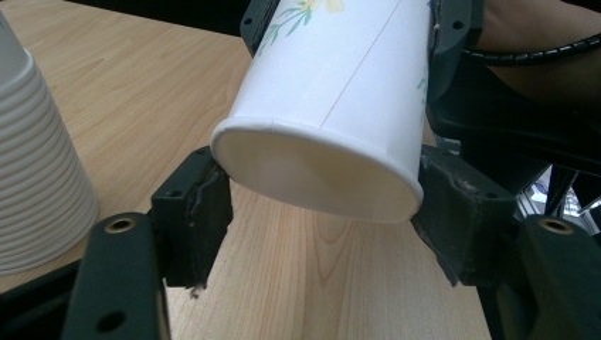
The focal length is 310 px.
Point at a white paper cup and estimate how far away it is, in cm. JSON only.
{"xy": [316, 140], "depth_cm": 6.4}
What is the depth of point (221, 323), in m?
0.16
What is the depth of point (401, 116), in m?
0.07
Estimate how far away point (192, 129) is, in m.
0.28
